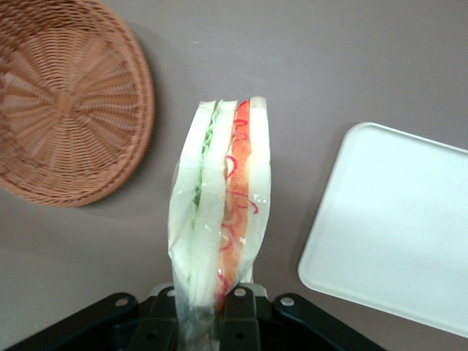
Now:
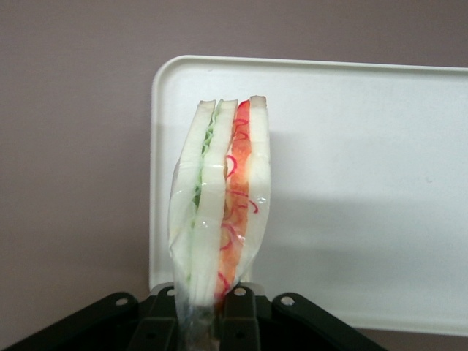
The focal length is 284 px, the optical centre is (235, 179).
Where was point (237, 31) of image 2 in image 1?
[410, 113]
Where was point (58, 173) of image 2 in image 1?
hidden
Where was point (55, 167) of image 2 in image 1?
hidden
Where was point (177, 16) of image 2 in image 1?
[373, 92]
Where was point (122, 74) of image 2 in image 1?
[322, 121]
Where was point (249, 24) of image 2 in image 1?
[421, 110]
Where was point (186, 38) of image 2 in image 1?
[374, 108]
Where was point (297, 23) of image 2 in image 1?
[453, 118]
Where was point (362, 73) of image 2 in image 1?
out of view
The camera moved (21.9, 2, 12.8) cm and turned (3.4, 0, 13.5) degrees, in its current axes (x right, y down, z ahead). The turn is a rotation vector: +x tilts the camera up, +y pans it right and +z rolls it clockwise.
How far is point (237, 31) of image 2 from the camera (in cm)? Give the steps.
In image 1: (410, 113)
Lens distortion: small
With the camera's turn undone = (410, 113) rotated by (-3.4, 0, -13.5) degrees = (389, 92)
Parallax in x = 389 - 237 = 152 px
Pixels from centre = 389 - 235 = 154 px
Depth = (focal length · move right - pixels from centre · move ahead) / parallax = (284 · 21.9 - 154 · 12.8) / 152 = (6219.6 - 1971.2) / 152 = 4248.4 / 152 = 27.9 cm
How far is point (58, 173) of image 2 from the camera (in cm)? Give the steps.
In image 1: hidden, so can't triangulate
Depth ≈ 30.2 cm
